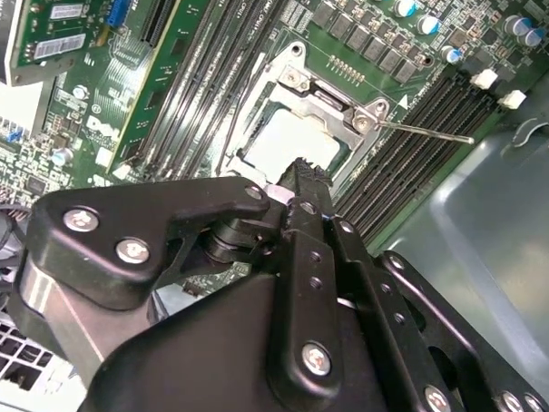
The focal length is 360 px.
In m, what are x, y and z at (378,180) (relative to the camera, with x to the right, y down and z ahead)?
(0.065, -0.016, 0.222)

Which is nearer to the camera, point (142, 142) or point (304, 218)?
point (304, 218)

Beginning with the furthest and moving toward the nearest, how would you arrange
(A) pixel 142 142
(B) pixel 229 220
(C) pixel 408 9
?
(A) pixel 142 142, (C) pixel 408 9, (B) pixel 229 220

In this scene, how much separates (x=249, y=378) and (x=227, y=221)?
5.0cm

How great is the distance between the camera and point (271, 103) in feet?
0.648

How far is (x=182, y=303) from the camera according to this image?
307 mm

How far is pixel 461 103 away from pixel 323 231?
0.420ft

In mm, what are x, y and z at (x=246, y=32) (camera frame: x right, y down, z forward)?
(-14, -89, 182)

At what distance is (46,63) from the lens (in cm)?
15.2

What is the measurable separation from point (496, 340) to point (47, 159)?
0.263 meters

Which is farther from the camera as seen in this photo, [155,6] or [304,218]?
[155,6]

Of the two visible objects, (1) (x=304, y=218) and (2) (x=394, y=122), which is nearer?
(1) (x=304, y=218)

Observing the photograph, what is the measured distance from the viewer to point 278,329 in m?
0.069

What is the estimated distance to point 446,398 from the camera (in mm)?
67

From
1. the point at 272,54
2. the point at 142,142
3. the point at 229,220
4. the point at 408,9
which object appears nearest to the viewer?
the point at 229,220

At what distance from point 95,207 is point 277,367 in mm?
48

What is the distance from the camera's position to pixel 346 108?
0.655 ft

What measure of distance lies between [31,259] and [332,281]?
6.3 cm

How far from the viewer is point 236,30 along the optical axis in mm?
182

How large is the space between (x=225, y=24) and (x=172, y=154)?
3.17 inches

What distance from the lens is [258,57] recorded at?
189 millimetres

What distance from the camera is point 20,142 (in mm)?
223

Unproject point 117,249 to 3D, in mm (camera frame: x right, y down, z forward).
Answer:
(-29, 8, 68)
